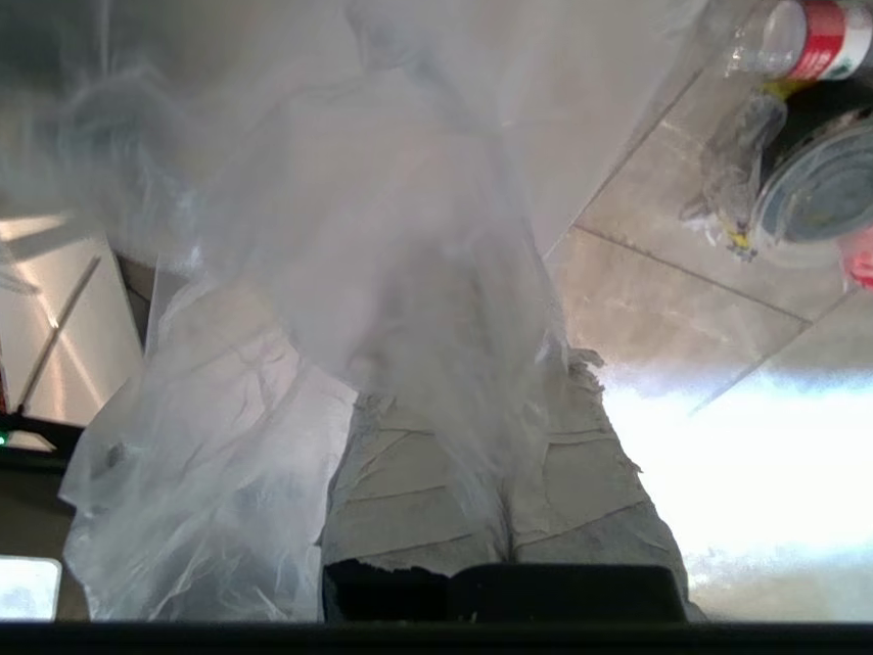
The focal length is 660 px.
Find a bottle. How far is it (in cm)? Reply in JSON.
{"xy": [819, 38], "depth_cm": 57.0}
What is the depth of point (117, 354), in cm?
51.4
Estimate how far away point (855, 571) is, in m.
1.50
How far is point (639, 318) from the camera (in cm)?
83.4
